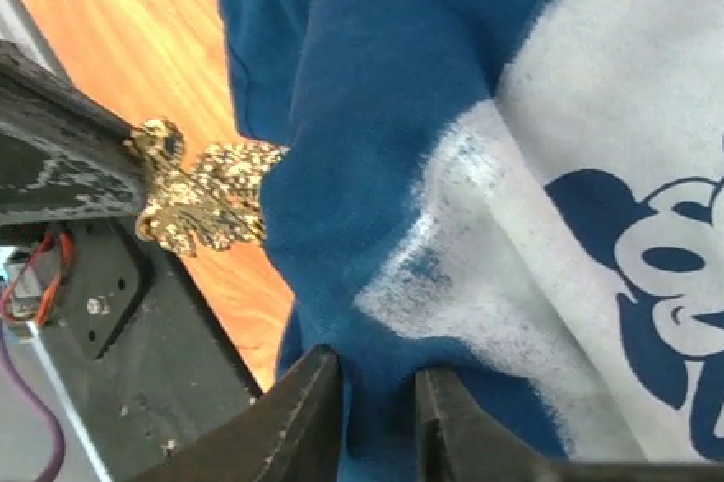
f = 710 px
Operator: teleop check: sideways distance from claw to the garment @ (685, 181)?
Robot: Right 6.8 centimetres.
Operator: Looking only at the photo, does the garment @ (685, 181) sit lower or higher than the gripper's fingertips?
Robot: Higher.
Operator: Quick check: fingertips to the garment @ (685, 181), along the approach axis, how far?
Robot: 3.4 centimetres.
